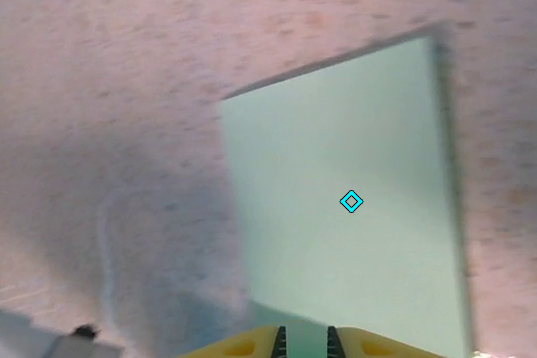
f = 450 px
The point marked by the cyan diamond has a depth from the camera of 15 cm.
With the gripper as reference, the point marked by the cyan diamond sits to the right.
